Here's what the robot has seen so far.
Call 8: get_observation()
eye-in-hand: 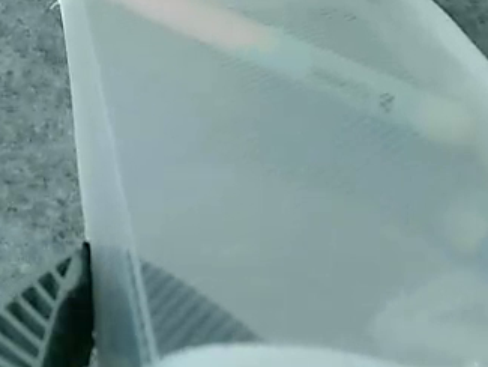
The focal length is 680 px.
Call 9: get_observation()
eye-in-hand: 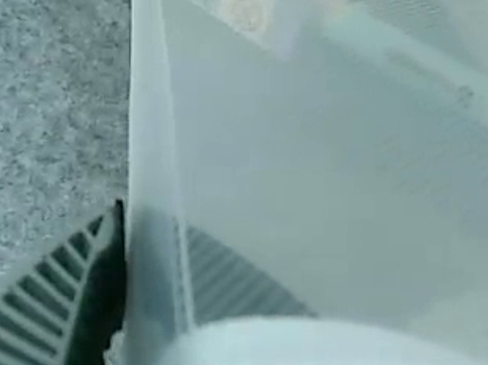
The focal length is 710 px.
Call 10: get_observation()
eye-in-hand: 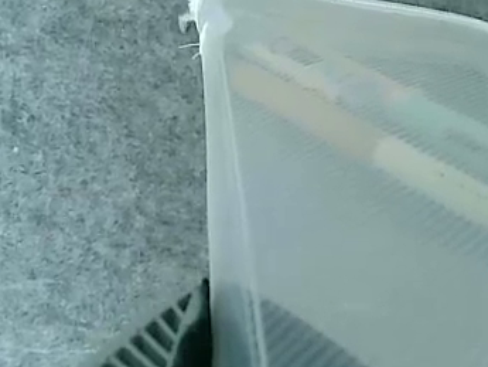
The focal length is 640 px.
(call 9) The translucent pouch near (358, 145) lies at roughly 19.3cm from the camera.
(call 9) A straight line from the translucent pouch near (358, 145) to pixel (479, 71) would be 4.6cm long.
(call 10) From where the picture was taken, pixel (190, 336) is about 9.3cm away.
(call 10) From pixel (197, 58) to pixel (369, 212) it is 10.8cm.
